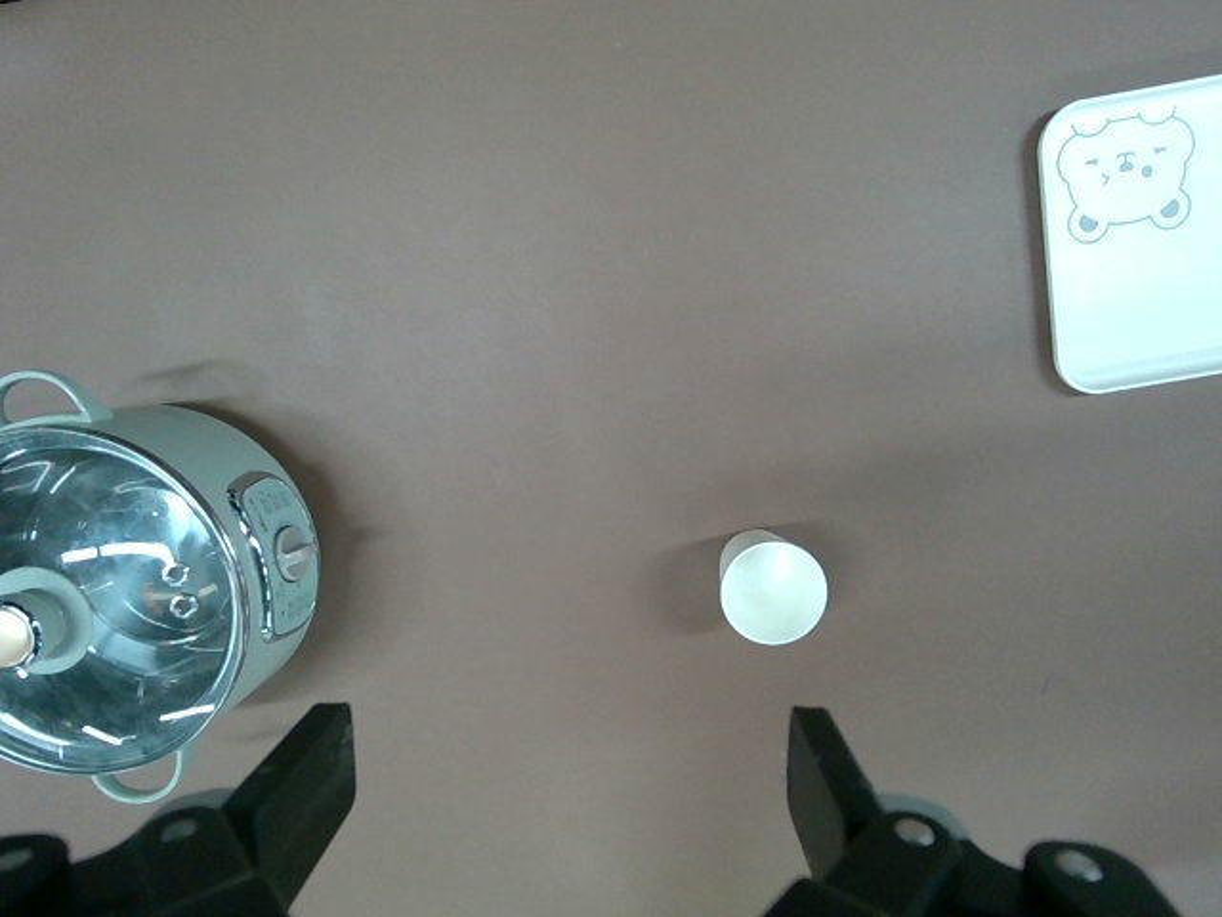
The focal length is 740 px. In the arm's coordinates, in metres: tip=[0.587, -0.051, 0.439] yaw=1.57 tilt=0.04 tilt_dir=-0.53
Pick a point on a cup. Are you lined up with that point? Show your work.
Cup: pixel (774, 587)
Spot straight below the gripper: (614, 478)
Gap right in the image ≈ 0.113 m
Gap up in the image ≈ -0.069 m
Image right, in the arm's axes = (cos(yaw), sin(yaw)) = (cos(1.57), sin(1.57)) = (0.001, 1.000)
Image up, in the arm's axes = (-sin(yaw), cos(yaw)) = (-1.000, 0.001)
Move = gap right * image right + gap up * image up = 0.113 * (0.001, 1.000) + (-0.069) * (-1.000, 0.001) = (0.069, 0.113) m
Target = tip + move = (0.587, -0.051) + (0.069, 0.113) = (0.656, 0.062) m
Distance to move = sqrt(0.069^2 + 0.113^2) = 0.132 m
Lined up (within 0.02 m)? 0.132 >= 0.02, so no
